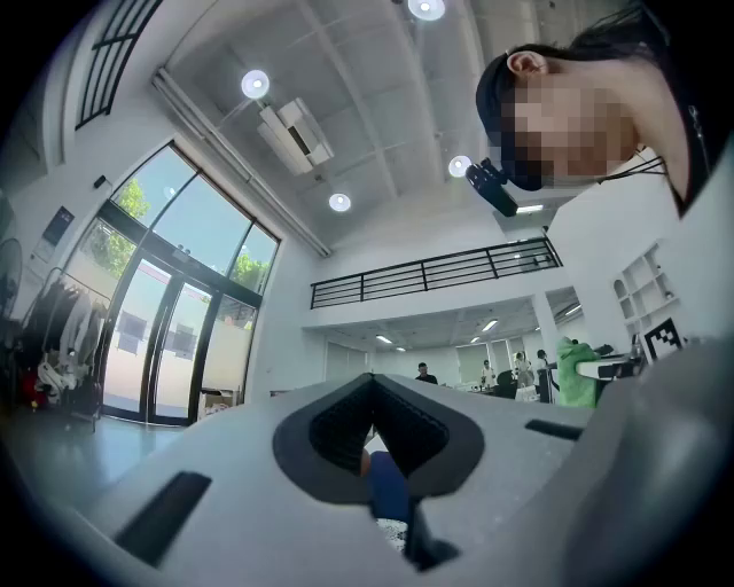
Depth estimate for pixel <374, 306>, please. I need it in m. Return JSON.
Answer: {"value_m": 3.685}
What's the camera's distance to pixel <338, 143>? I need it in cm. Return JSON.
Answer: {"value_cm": 337.2}
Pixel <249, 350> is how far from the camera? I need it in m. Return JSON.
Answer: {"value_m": 3.000}
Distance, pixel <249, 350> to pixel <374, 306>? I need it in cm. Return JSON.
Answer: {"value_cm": 277.8}
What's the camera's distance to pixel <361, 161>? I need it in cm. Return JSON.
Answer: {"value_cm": 381.8}
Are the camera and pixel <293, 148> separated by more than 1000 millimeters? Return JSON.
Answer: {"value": true}
